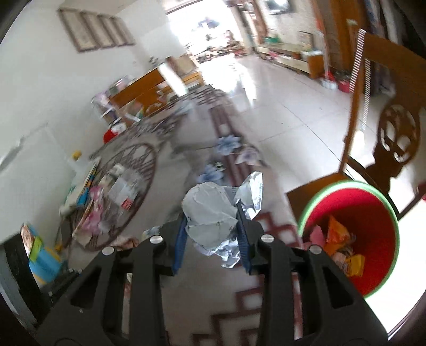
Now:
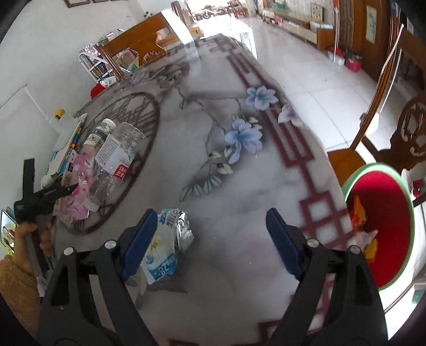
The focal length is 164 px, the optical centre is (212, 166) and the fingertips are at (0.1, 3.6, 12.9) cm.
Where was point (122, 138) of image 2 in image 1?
[128, 180]
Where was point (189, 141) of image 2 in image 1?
[174, 183]
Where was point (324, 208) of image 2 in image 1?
[265, 225]
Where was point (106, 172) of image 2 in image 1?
[115, 204]
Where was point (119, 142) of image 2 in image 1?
[126, 183]
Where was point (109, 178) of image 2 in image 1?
[118, 208]
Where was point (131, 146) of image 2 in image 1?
[134, 186]
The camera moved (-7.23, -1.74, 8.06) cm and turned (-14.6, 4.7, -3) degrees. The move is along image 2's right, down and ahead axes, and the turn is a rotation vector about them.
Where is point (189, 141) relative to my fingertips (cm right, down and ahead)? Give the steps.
Same point in image 1: (174, 183)
Lens distortion: small
Without the rotation = (174, 183) rotated by (14.6, -4.7, 3) degrees = (159, 138)
Shift in x = 159 - 189 = -30 px
Pixels from centre = 159 - 212 = -53 px
Depth = (focal length * move right - pixels from centre * move ahead) / shift = (164 * (-7.23) - (-53) * 8.06) / (-30) = (-1185.72 - (-427.18)) / (-30) = -758.54 / (-30) = 25.3 cm
Right of the camera = (x - centre x) * depth / focal length = (189 - 212) * 25.3 / 164 = -3.5 cm
Down from the camera = (y - centre y) * depth / focal length = (141 - 166) * 25.3 / 164 = -3.9 cm
From the fingertips = (right, down, depth) - fingertips = (-3.5, -3.9, 25.3) - (0.1, 3.6, 12.9) = (-3.6, -7.5, 12.4) cm
Between the fingers? no
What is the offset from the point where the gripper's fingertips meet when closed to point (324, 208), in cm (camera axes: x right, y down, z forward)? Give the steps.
Same point in image 1: (265, 225)
Lens distortion: too large to triangulate
Depth: about 14.5 cm
Right of the camera: about 12.4 cm
Down from the camera: about 4.6 cm
From the fingertips = (right, down, depth) - fingertips = (12.4, 4.6, 14.5) - (0.1, 3.6, 12.9) = (12.3, 1.0, 1.6) cm
Between the fingers? no
